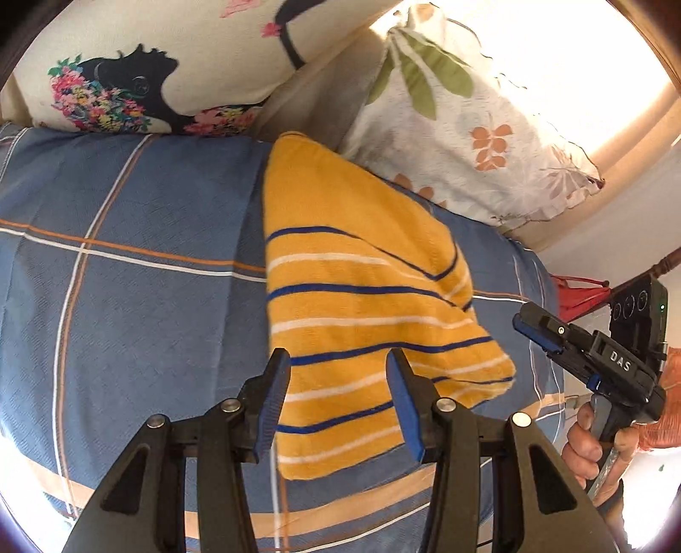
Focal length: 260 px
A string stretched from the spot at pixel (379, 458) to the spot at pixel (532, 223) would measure 58.2 cm.
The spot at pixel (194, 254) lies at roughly 18.7 cm from the camera.
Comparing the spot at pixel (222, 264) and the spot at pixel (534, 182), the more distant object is the spot at pixel (534, 182).
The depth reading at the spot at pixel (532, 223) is 47.3 cm.
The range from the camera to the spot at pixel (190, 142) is 21.9 cm.
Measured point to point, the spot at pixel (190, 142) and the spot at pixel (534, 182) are 48.0 cm apart.
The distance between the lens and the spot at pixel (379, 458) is 19.2 cm.
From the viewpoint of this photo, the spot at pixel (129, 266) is 15.7 cm away.
